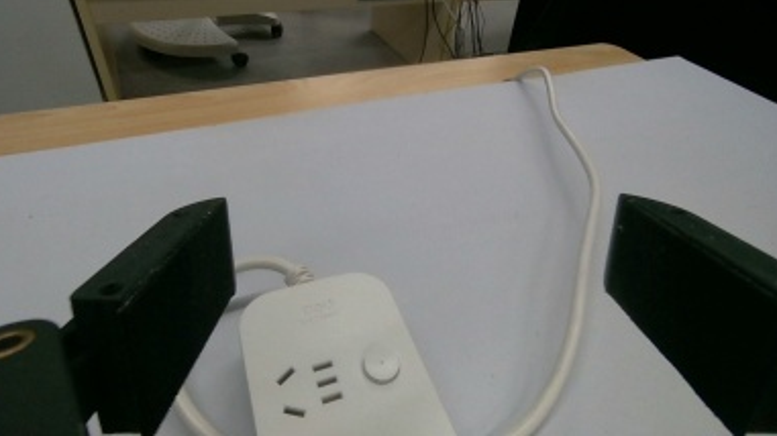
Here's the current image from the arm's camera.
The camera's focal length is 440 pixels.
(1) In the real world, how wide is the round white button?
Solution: around 14 mm
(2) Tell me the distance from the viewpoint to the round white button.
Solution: around 174 mm
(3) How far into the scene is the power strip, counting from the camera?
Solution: around 169 mm
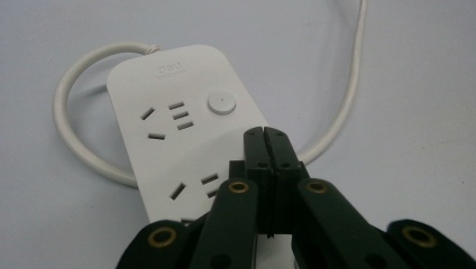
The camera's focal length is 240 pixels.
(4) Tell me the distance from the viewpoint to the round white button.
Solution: around 125 mm
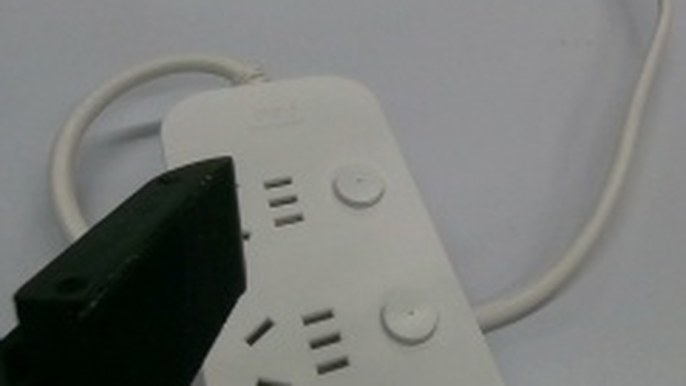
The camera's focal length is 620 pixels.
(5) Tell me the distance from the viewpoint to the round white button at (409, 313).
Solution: around 157 mm
